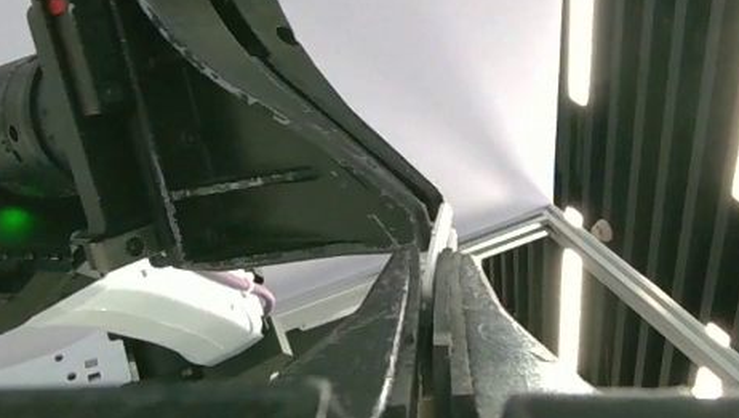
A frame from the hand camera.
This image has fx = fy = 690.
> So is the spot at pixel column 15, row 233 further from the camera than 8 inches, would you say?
Yes.
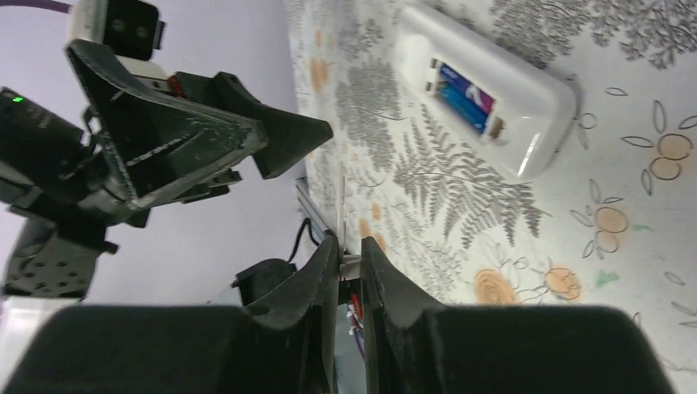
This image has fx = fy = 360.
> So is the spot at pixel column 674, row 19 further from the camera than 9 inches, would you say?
No.
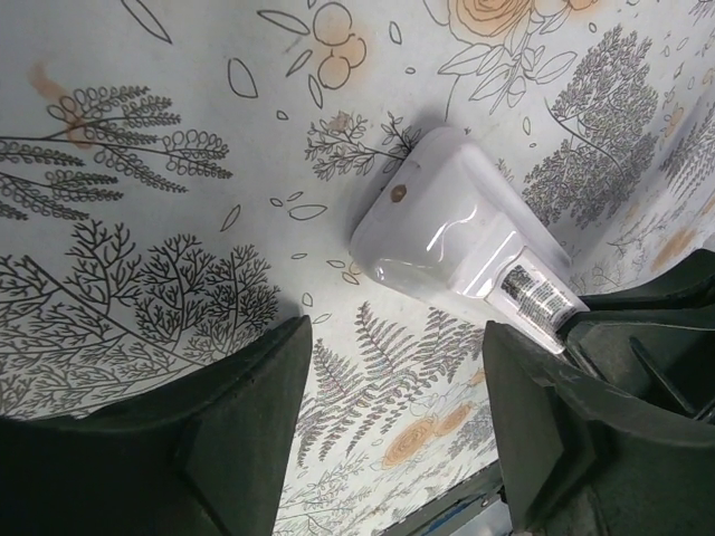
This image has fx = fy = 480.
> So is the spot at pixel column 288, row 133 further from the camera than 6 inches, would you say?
No.
